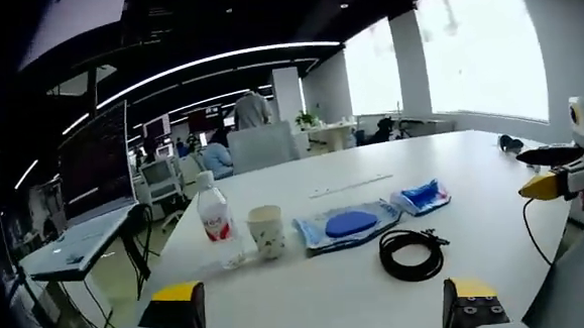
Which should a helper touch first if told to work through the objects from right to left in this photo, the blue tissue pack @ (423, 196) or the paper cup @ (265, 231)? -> the blue tissue pack
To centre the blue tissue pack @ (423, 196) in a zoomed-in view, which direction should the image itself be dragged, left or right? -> left
